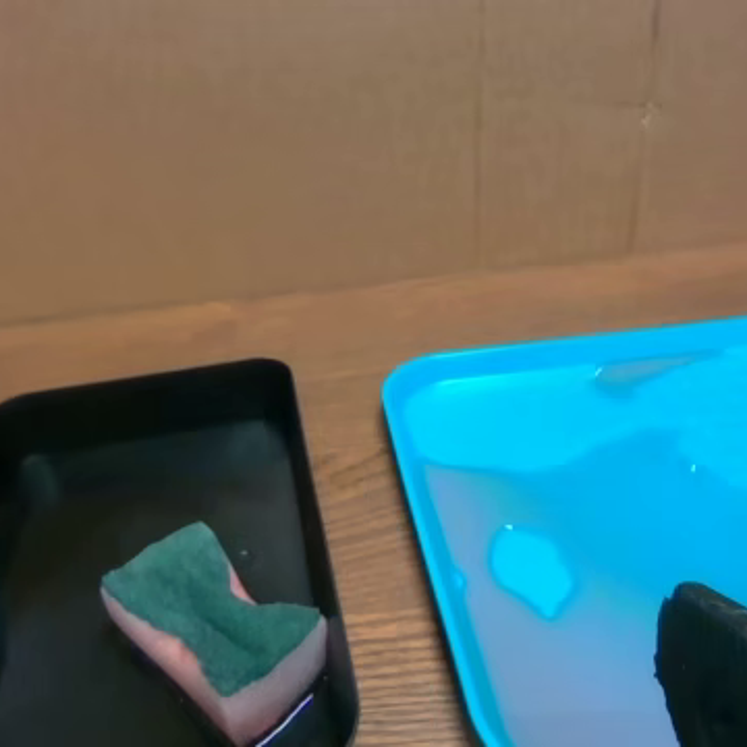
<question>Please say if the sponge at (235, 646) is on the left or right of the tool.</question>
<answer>left</answer>
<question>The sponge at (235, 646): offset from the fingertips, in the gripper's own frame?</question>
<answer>left: 1.4 inches, then down: 5.2 inches, then forward: 4.4 inches</answer>
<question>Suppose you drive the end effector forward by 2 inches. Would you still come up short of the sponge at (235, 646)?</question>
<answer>yes</answer>
